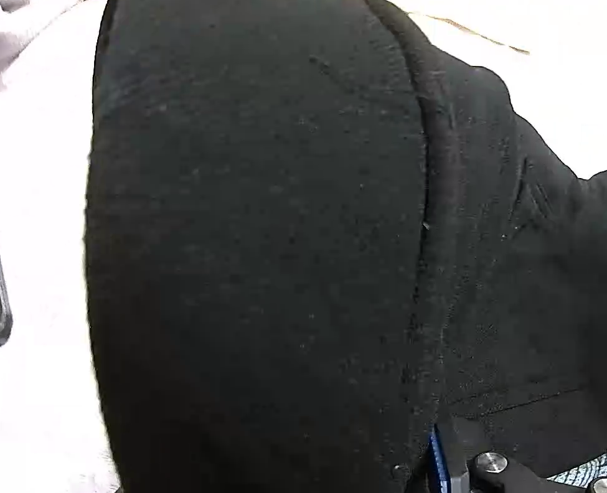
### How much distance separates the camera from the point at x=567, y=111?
about 11.0 in

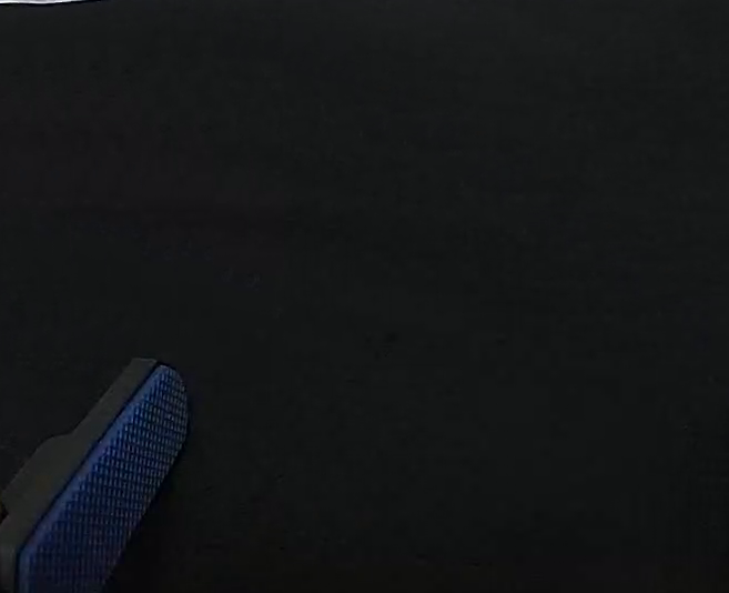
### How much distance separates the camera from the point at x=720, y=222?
about 4.7 in

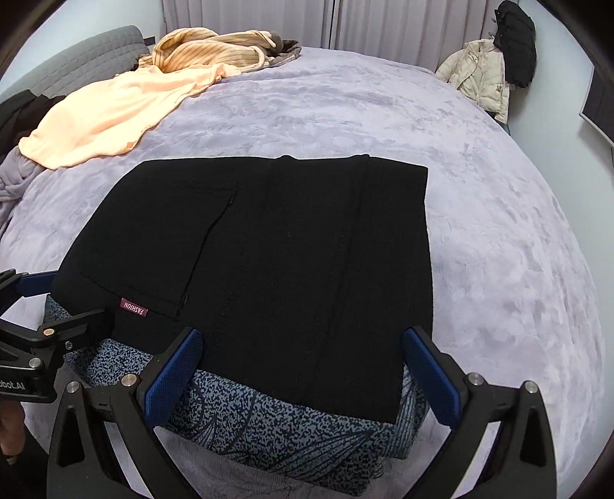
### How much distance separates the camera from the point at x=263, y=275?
about 4.6 in

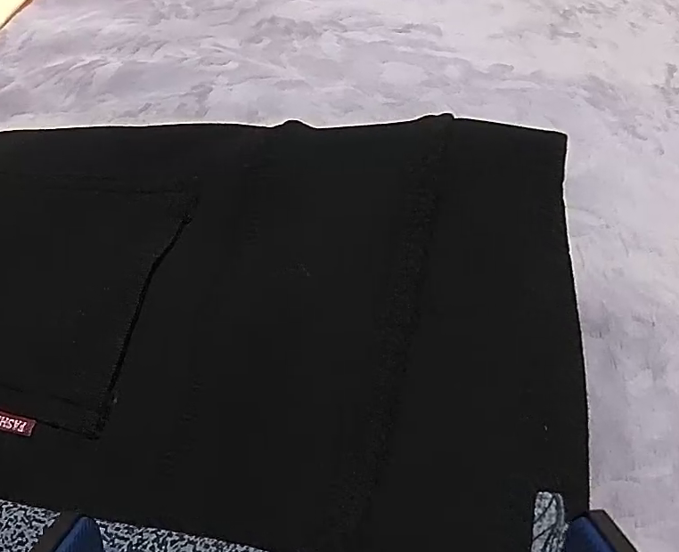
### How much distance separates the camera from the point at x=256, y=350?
about 5.8 in

